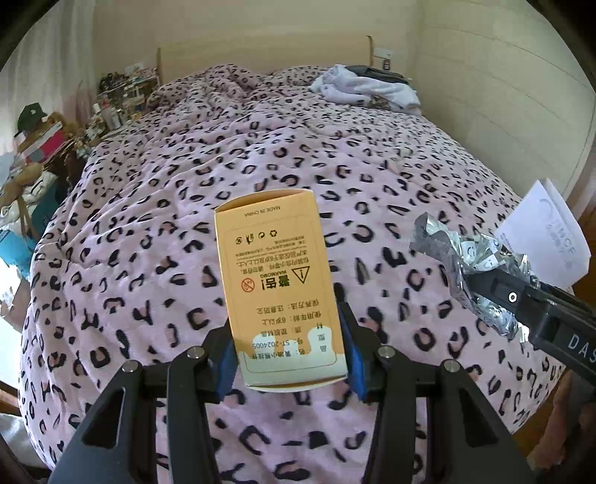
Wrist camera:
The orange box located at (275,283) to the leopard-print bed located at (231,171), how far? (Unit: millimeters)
A straight line from the orange box located at (275,283) to the leopard-print bed located at (231,171) would be 427 millimeters long.
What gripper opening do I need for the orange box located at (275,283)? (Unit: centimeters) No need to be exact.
The real-world width of the orange box located at (275,283) is close to 4 centimeters.
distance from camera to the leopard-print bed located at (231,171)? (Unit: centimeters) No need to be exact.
The leopard-print bed located at (231,171) has a depth from the camera of 46 centimeters.
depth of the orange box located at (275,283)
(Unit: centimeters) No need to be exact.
The orange box located at (275,283) is at a depth of 9 centimeters.
